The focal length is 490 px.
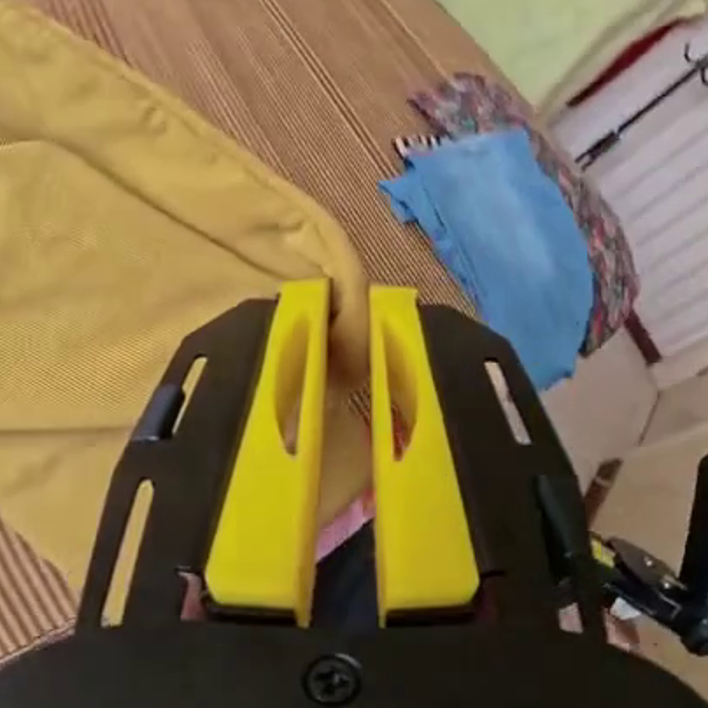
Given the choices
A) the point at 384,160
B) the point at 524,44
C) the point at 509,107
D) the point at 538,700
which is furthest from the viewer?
the point at 524,44

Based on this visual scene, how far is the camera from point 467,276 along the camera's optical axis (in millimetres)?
570

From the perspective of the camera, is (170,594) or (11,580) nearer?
(170,594)

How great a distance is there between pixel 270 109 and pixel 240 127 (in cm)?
5.9

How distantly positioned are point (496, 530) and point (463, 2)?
2.12 m

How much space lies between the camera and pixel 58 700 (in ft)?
0.15

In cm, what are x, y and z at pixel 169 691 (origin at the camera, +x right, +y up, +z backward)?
(-2.1, -3.9, -4.8)

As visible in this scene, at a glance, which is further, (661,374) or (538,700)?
(661,374)

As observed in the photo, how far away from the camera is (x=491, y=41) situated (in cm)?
162.6

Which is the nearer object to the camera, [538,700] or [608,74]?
[538,700]

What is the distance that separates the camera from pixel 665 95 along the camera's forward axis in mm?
1598

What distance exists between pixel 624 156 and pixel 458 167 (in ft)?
5.87

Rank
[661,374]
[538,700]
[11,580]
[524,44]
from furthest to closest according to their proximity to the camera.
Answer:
1. [661,374]
2. [524,44]
3. [11,580]
4. [538,700]

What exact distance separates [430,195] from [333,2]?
17.72 inches

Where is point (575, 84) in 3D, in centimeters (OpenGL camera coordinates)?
(88.0, 103.3, -164.4)

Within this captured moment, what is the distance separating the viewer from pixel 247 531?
0.233 ft

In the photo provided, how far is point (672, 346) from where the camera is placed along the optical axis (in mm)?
2134

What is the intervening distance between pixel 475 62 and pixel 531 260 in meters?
0.58

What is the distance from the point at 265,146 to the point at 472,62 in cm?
67.3

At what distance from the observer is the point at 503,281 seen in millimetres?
582

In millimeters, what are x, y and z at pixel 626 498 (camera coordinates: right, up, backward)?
(786, -437, -1296)

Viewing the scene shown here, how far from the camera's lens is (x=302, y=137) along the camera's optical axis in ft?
1.70

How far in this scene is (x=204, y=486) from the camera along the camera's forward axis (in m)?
0.08
